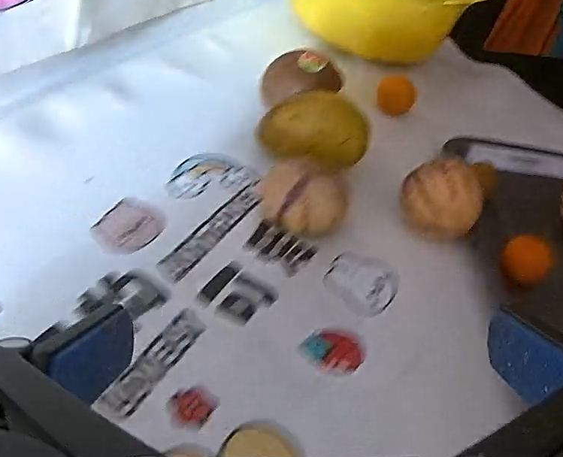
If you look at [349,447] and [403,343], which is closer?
[349,447]

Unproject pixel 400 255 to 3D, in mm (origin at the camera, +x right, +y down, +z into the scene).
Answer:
(72, 17, 333)

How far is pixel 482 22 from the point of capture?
2.809ft

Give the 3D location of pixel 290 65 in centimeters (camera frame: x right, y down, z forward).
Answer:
(0.6, -11.8, 39.0)

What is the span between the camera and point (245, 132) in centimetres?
38.7

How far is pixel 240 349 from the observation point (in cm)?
25.8

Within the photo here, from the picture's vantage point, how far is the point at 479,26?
86.2cm

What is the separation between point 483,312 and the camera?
313mm

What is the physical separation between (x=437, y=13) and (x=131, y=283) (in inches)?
14.59

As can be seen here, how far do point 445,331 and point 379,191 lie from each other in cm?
11.8

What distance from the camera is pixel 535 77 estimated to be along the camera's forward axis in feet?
3.522

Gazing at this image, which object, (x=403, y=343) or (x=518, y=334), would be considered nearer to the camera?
(x=518, y=334)

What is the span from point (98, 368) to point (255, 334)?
155mm

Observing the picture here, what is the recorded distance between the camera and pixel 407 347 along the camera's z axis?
28.3cm

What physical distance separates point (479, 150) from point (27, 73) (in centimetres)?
35.0

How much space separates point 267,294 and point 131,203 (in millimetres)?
94

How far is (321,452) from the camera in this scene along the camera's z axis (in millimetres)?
228

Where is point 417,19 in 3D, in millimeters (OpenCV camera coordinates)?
(123, -188, 468)

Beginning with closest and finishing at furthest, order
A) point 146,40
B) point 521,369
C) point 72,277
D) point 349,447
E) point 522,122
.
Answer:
point 521,369, point 349,447, point 72,277, point 146,40, point 522,122

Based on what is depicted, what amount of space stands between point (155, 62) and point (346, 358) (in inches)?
11.23

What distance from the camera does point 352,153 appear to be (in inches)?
13.81

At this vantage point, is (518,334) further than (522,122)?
No

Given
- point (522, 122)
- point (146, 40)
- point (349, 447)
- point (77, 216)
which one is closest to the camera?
point (349, 447)
